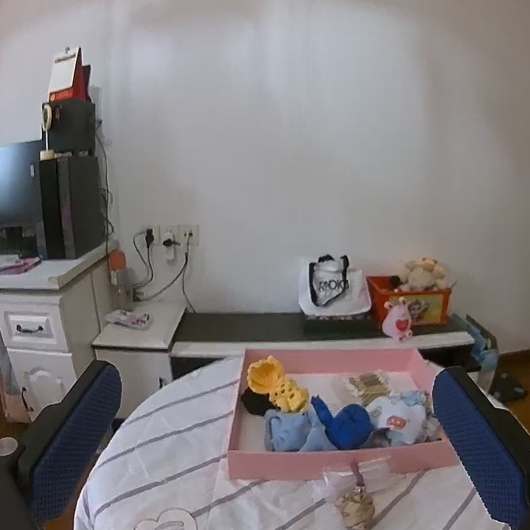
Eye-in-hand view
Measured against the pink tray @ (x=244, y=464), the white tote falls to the right in the image.
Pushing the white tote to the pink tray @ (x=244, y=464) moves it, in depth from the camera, closer
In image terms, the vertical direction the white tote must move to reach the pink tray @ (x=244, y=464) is down.
